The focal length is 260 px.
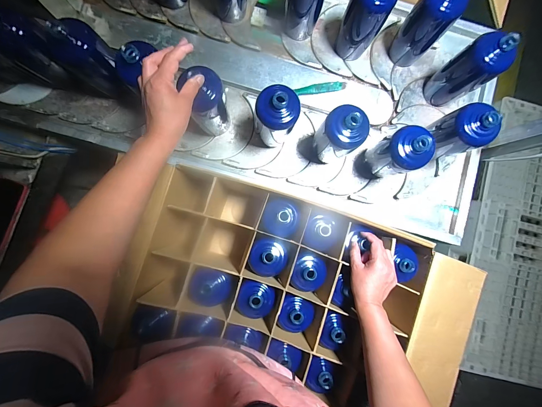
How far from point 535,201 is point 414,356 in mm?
1292

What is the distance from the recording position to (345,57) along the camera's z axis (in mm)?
630

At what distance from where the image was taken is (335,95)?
0.612 m

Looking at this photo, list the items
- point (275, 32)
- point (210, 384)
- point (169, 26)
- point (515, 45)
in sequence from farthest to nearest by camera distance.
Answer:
point (275, 32), point (169, 26), point (515, 45), point (210, 384)

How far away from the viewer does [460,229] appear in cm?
62.0

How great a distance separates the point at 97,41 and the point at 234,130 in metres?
0.295

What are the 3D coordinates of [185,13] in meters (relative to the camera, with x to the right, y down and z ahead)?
(-0.203, -0.451, 0.620)

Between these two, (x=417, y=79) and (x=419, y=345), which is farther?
(x=417, y=79)

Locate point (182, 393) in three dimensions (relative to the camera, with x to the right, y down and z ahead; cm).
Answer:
(-7.1, 15.2, 20.9)

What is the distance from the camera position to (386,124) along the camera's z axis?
0.631 meters

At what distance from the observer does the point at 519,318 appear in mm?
1226

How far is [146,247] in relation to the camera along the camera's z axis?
0.496 metres

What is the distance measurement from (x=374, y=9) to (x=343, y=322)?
2.042 ft

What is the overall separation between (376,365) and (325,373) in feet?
0.487

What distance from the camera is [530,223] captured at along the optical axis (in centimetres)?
126.8

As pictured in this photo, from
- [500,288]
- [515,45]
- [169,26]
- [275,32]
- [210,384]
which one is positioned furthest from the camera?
[500,288]

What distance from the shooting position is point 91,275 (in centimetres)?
28.2

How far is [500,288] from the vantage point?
1229 mm

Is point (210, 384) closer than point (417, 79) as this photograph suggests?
Yes

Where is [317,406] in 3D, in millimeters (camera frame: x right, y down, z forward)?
(48, 210, 270)

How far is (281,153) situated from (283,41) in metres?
0.273

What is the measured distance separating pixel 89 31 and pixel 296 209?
49.7 centimetres

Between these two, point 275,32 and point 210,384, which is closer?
point 210,384
